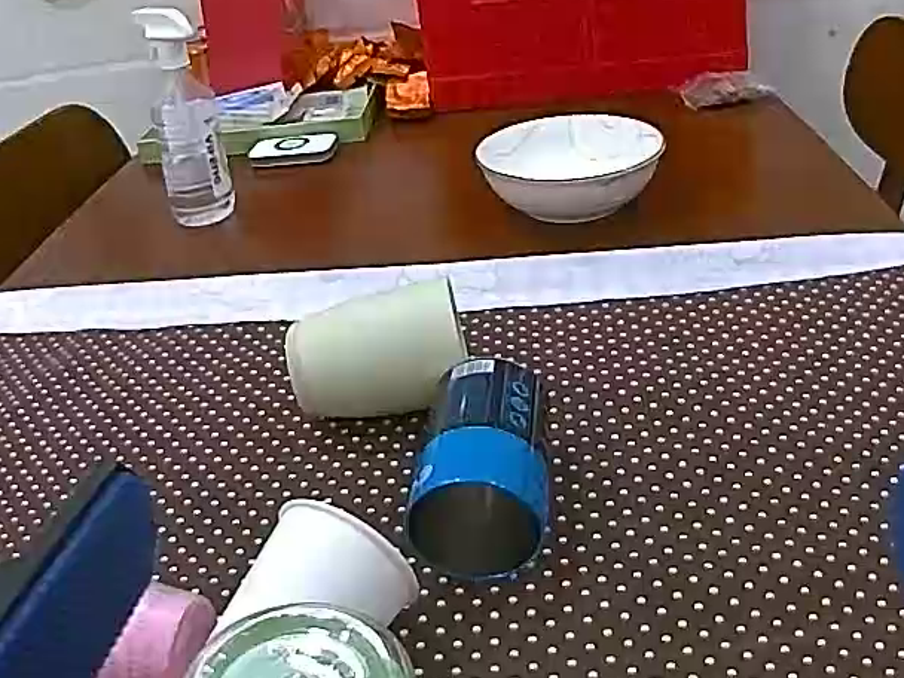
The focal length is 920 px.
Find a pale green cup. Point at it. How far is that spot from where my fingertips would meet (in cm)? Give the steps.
Where the fingertips would meet: pixel (531, 459), depth ≈ 12.9 cm
Pale green cup: pixel (372, 347), depth ≈ 53.1 cm
Ahead = object depth − fingertip depth = 53.1 − 12.9 = 40.2 cm
Right of the fingertips ≈ -9.0 cm
Down from the fingertips ≈ 4.6 cm
Straight-line distance = √(ahead² + right² + down²) = √(40.2² + (-9.0)² + 4.6²) = 41.5 cm
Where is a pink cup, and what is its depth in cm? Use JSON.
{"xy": [156, 641], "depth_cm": 33.4}
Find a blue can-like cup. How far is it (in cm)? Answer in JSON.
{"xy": [483, 470], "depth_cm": 41.3}
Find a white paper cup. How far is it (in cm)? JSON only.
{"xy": [320, 567], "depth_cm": 36.1}
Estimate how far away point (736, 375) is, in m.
0.567
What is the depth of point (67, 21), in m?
1.292
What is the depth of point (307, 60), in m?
1.234
